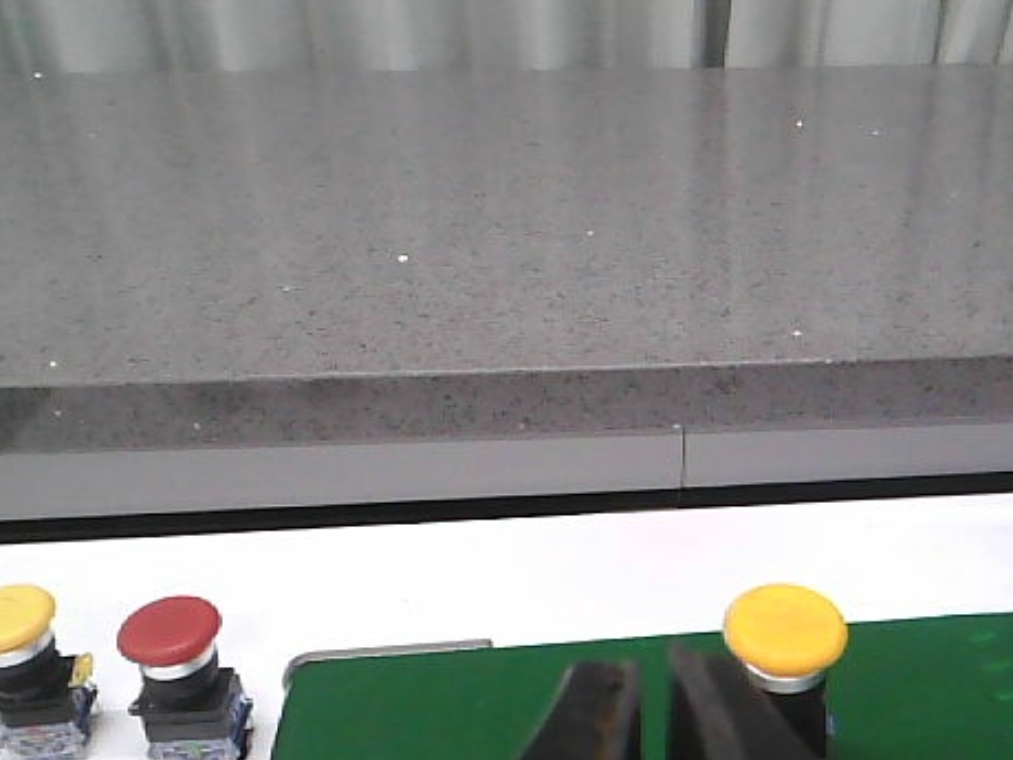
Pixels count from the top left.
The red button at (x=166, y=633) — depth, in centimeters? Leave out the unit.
42.8
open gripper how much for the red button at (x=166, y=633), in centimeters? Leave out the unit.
3.7
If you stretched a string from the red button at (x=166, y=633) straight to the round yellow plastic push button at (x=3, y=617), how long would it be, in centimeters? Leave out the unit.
6.9
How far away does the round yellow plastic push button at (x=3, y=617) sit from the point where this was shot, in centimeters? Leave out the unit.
43.7
